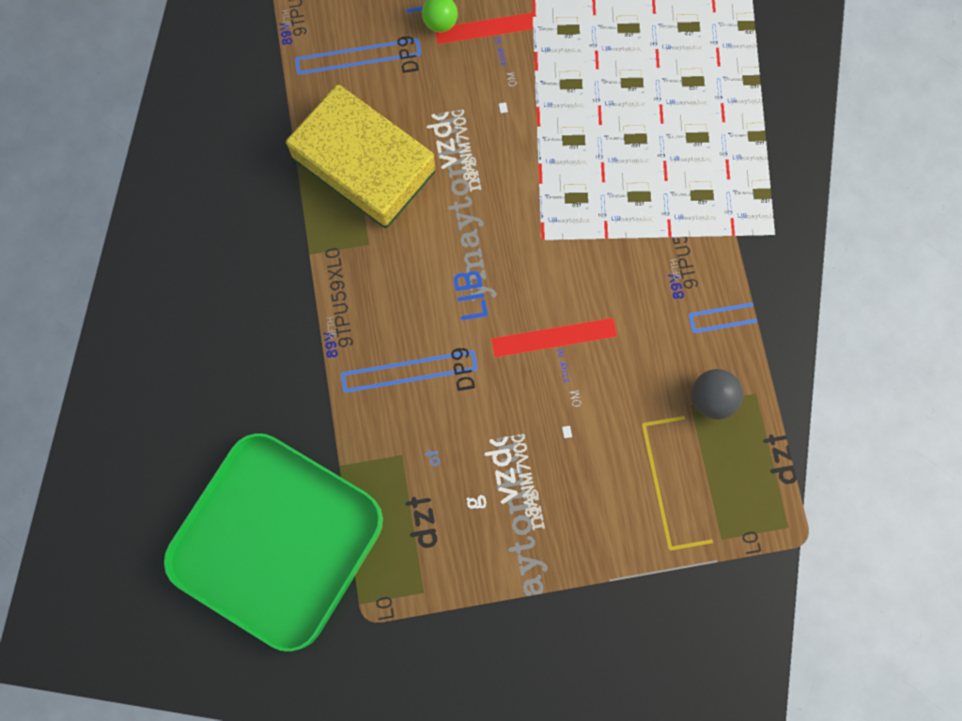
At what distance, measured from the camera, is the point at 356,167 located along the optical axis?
88.7cm

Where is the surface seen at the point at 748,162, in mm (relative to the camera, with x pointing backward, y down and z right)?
(-925, -181, 245)

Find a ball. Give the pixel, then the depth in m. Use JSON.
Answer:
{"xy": [717, 394], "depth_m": 0.831}

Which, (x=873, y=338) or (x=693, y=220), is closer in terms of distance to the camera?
(x=693, y=220)

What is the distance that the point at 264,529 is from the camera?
0.846 m

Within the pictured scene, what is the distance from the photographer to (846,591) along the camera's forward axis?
5.065 ft

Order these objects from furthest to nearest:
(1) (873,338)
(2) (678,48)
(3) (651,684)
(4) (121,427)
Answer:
(1) (873,338) → (2) (678,48) → (4) (121,427) → (3) (651,684)

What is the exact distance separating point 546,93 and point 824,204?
0.899 ft

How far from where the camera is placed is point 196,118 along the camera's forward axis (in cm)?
93.9

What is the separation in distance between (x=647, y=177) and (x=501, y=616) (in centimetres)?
41.1

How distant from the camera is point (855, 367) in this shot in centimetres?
162.7

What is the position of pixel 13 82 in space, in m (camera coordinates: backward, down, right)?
(-1.755, -0.484, -0.812)

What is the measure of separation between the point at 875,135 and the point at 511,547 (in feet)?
3.993

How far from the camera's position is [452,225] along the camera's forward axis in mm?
912

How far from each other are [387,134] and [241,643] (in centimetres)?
45.2

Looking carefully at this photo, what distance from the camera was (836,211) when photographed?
1.690 metres

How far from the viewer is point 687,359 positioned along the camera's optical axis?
2.893 feet

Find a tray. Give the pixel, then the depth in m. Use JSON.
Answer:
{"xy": [273, 542], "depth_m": 0.843}

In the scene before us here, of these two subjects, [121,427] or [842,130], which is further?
[842,130]
